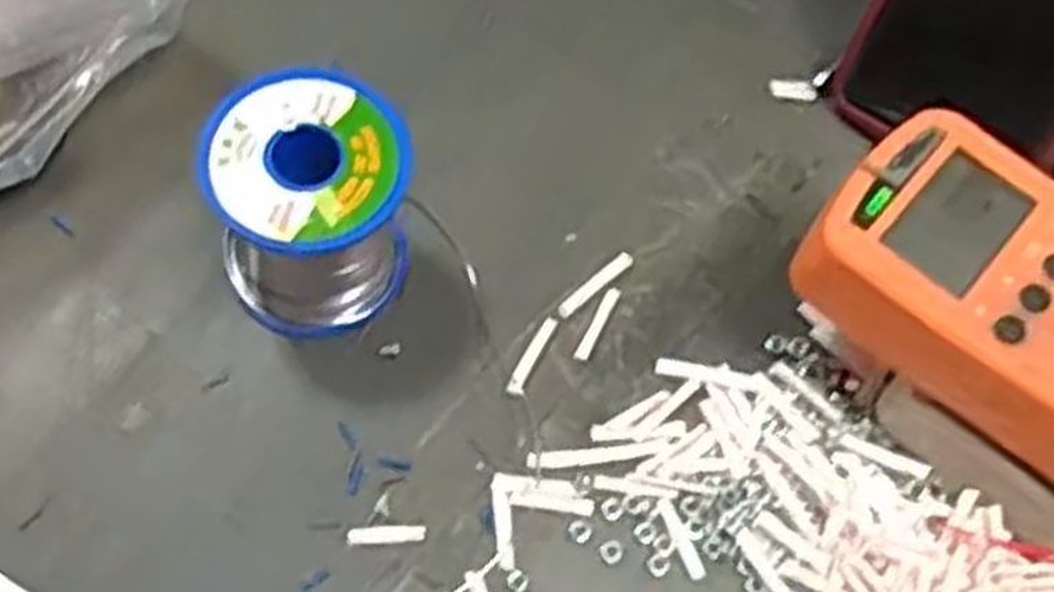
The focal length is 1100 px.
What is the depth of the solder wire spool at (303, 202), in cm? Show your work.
Opposite edges: (303, 67), (303, 338)
True size ≈ 9.2 cm
Apparent size = 338 − 67 = 271 px
Distance = focal length × true size / apparent size = 1100 × 9.2 / 271 = 37.3 cm
